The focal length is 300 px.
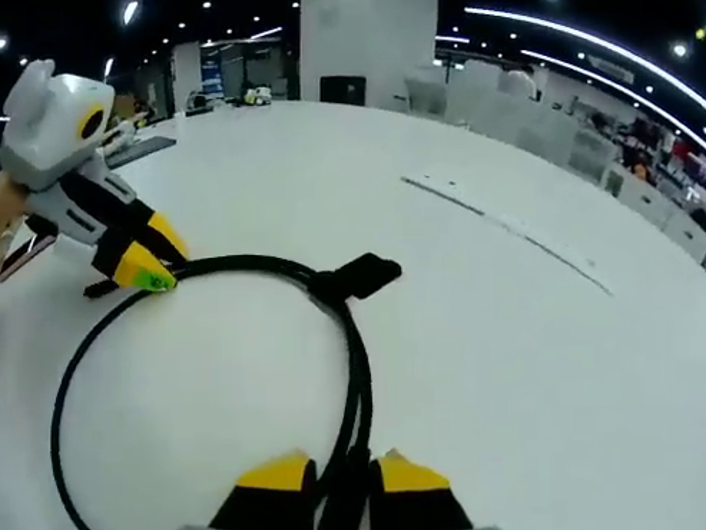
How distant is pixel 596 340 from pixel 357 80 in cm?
280.9

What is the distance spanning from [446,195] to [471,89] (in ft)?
2.680

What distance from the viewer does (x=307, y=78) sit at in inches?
111.66

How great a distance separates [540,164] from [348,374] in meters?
0.768

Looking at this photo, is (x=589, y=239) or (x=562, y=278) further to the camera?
(x=589, y=239)

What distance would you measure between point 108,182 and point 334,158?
0.343 meters

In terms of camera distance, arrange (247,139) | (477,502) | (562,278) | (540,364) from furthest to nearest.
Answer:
(247,139) → (562,278) → (540,364) → (477,502)

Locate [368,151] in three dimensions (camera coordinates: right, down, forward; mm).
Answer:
(29, -203, 507)

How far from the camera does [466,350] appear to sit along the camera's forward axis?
16.9 cm

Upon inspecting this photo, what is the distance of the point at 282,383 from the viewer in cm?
14.6

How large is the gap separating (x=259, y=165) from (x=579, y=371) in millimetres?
468

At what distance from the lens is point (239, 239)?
25.8 centimetres

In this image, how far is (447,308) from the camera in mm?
197

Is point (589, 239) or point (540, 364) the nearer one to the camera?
point (540, 364)

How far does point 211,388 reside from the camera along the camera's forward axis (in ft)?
0.454

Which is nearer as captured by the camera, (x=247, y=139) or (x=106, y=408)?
(x=106, y=408)

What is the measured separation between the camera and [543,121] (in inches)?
28.76

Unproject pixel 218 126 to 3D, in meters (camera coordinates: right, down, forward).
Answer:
(-0.418, -0.461, 0.828)

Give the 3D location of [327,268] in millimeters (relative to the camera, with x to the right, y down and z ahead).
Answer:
(-19, 3, 226)

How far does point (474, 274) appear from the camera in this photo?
9.10 inches

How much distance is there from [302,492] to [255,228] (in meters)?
0.243

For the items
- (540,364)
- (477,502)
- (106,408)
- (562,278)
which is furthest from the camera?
(562,278)

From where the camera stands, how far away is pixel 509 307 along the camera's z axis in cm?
20.1
